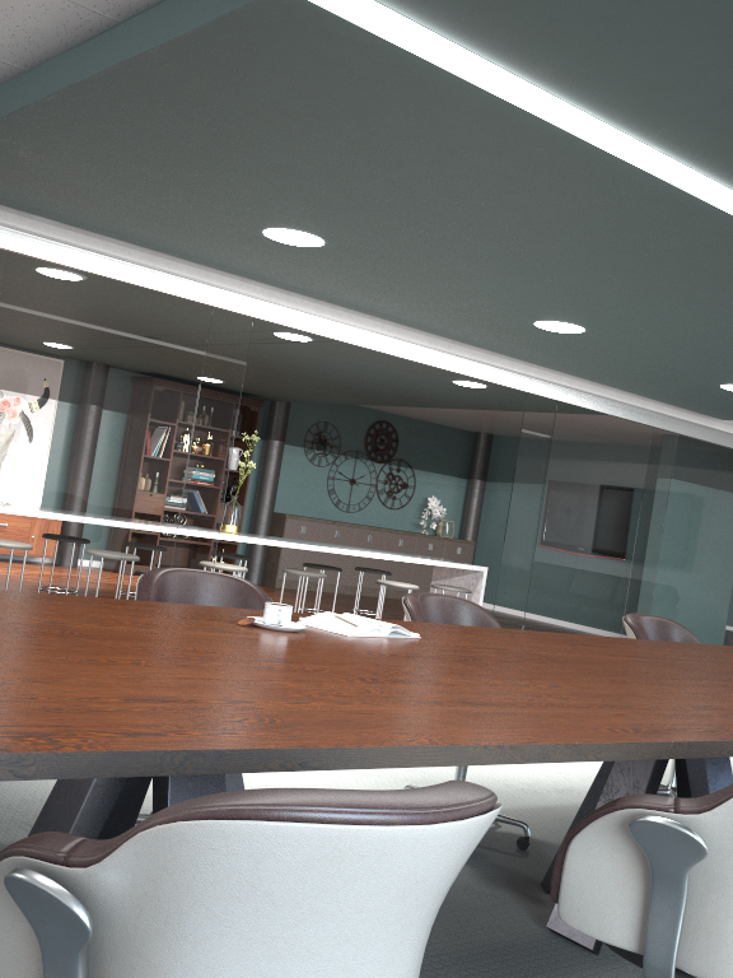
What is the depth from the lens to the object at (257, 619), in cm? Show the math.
Edge pixels: (229, 616), (281, 624)
True size across the line of sight ≈ 12.2 cm
Size in pixels = √((281 - 229)² + (624 - 616)²) = 53 px
Focal length ≈ 1130 px
Distance from the camera = focal length · true size / size in pixels = 1130 · 12.2 / 53 = 260.1 cm
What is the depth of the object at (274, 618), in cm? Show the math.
Edge pixels: (248, 617), (305, 628)
True size across the line of sight ≈ 13.6 cm
Size in pixels = √((305 - 248)² + (628 - 617)²) = 58 px
Distance from the camera = focal length · true size / size in pixels = 1130 · 13.6 / 58 = 265.0 cm
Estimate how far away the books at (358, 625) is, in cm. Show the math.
Edge pixels: (305, 616), (419, 638)
True size across the line of sight ≈ 29.6 cm
Size in pixels = √((419 - 305)² + (638 - 616)²) = 116 px
Distance from the camera = focal length · true size / size in pixels = 1130 · 29.6 / 116 = 288.3 cm
